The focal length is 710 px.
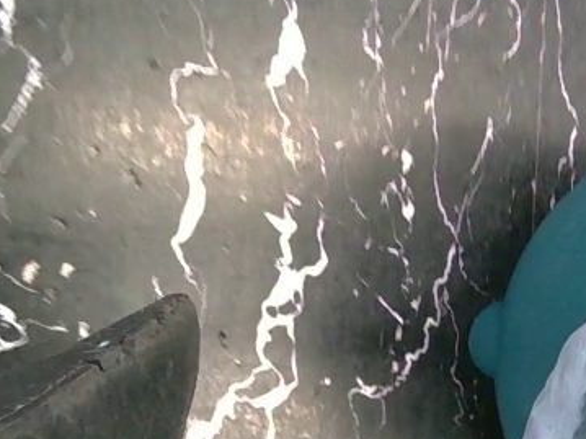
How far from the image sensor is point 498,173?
325mm

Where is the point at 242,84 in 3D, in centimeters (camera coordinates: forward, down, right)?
(29.0, -5.4, -1.9)

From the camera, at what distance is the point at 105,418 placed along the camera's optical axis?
0.362 ft

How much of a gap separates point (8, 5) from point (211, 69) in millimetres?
71

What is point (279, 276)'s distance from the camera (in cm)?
29.6

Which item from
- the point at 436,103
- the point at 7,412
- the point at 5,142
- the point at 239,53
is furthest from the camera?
the point at 436,103

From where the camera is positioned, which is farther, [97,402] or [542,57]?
[542,57]

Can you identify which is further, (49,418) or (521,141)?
(521,141)

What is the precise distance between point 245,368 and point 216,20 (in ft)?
0.456

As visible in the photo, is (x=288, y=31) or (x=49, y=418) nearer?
(x=49, y=418)

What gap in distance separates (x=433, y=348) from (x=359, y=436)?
0.051 meters

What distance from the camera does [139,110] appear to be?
280 millimetres

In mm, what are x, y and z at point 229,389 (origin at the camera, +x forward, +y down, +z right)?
(291, 68, -24)

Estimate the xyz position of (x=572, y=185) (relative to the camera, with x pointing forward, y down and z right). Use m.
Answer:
(0.335, -0.017, 0.139)

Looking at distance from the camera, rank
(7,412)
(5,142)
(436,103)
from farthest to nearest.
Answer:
(436,103) > (5,142) > (7,412)

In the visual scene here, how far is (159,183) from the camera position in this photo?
0.926 feet

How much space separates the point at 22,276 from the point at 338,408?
0.442ft

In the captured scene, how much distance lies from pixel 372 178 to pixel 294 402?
0.330ft

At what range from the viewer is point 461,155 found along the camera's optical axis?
319 mm

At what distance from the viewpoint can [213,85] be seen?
0.941 ft

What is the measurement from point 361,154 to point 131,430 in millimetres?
204

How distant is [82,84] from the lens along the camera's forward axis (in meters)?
0.274

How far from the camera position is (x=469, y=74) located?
319mm
